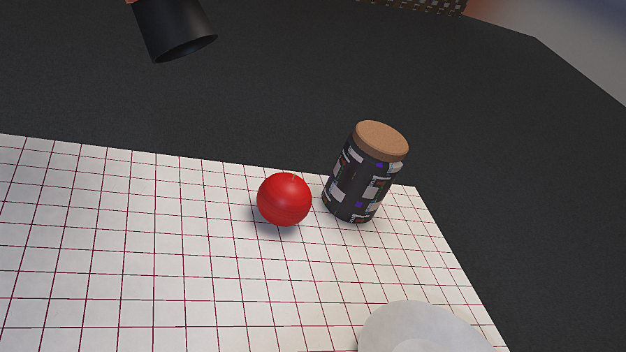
Estimate how far from the lens the point at [273, 201] is. No need to be exact. Say it as you would aloud.
Five hundred fifty-nine millimetres
For this image, determine the depth of the jar at [364, 172]. No need to be exact. Say it as you would aloud.
Five hundred ninety-five millimetres
I want to know how far the point at [316, 199] is from the jar at [364, 172]. No need to be exact. Say it as you would aloud.
Ninety-nine millimetres
Now determine: the point at [358, 93] or the point at [388, 170], which is farther from the camera?
The point at [358, 93]
How far back from the lens is the point at [154, 85]? No need to be exact. Say it as you would aloud.
Two thousand one hundred six millimetres
